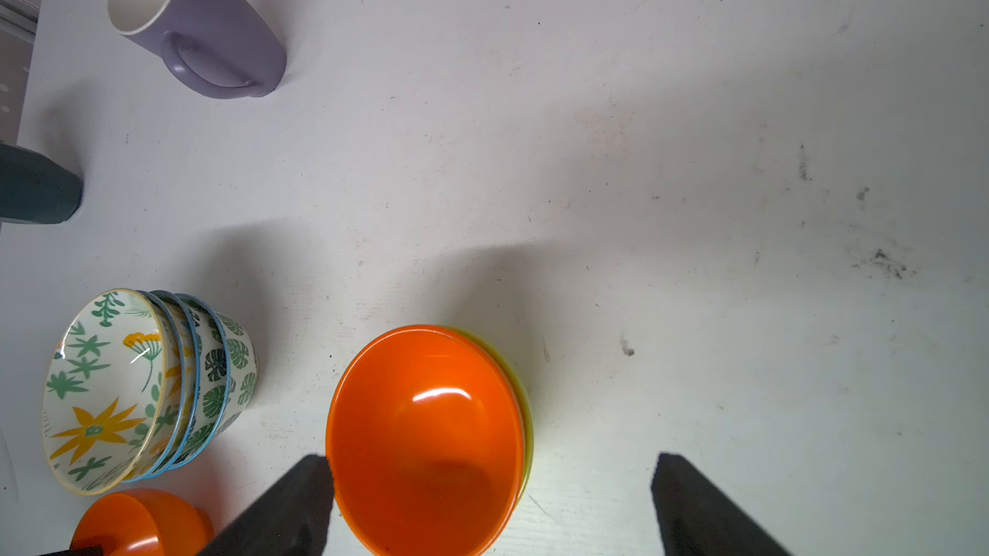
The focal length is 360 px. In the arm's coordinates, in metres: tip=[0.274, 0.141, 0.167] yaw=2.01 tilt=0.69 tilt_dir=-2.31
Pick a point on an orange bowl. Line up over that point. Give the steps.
Orange bowl: pixel (423, 440)
Going straight down, the gripper lands at: (562, 389)
Error right in the picture: about -0.086 m
Error up in the picture: about -0.031 m
Picture right, in the arm's axes = (cos(yaw), sin(yaw)) = (cos(2.01), sin(2.01)) = (-0.425, 0.905)
Picture up, in the arm's axes = (-sin(yaw), cos(yaw)) = (-0.905, -0.425)
Move = error right * picture right + error up * picture up = -0.086 * (-0.425, 0.905) + (-0.031) * (-0.905, -0.425) = (0.065, -0.065) m
Goal = tip + move = (0.274, 0.141) + (0.065, -0.065) = (0.339, 0.076) m
Distance to move = sqrt(0.065^2 + (-0.065)^2) = 0.092 m
Lined up to begin with (within 0.02 m)? 0.092 >= 0.02, so no
